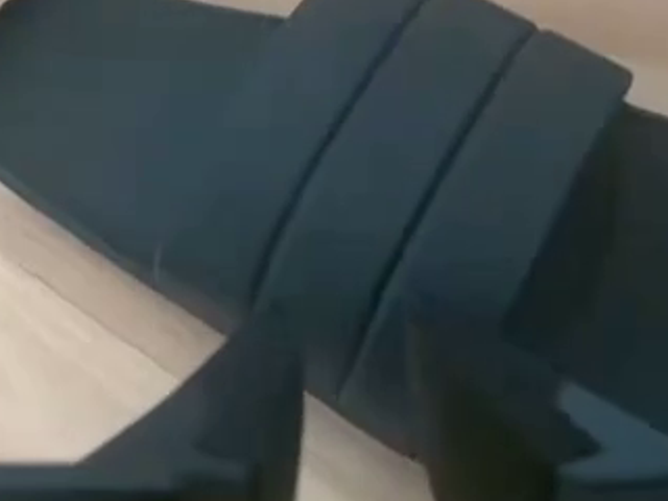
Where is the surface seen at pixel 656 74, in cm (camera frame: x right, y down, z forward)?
(8.9, -4.9, 18.8)

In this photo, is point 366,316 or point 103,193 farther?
point 103,193

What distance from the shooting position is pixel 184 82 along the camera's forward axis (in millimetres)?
175

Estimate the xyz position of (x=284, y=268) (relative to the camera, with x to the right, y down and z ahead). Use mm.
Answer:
(-10, 3, 137)

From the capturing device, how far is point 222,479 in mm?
37

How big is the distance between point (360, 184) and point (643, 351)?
0.208ft

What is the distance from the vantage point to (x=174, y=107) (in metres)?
0.172

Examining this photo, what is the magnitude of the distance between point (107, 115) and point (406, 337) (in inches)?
4.03

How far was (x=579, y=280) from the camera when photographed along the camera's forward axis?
0.474 ft

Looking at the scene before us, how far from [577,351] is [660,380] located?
15 millimetres

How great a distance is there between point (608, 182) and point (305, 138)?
68 millimetres

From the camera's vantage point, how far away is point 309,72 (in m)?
0.142

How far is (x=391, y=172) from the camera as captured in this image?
0.131m

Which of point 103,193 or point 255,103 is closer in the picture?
point 255,103

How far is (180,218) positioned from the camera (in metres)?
0.141

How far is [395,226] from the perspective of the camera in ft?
0.432

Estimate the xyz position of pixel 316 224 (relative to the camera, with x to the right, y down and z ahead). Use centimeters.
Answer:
(-0.4, -0.5, 13.4)

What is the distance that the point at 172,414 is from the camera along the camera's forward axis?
6.4 centimetres

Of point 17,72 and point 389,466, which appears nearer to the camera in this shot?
point 389,466

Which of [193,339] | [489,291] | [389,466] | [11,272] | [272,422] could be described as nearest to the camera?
[272,422]

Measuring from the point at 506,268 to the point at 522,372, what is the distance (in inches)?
2.02

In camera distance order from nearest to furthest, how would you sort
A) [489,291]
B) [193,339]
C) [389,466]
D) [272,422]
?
[272,422] → [489,291] → [389,466] → [193,339]

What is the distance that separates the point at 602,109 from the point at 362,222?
50 mm
